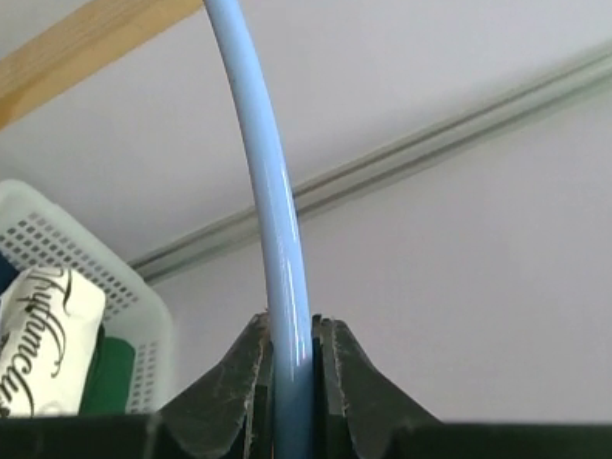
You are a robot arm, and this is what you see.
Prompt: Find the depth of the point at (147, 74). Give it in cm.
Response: Roughly 60.7 centimeters.

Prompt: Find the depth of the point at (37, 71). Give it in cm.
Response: Roughly 34.1 centimeters.

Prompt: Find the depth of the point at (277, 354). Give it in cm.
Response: Roughly 11.5 centimeters.

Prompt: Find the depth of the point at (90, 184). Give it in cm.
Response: Roughly 70.1 centimeters.

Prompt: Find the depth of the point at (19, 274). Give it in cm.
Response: Roughly 59.4 centimeters.

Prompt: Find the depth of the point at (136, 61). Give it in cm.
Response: Roughly 59.5 centimeters.

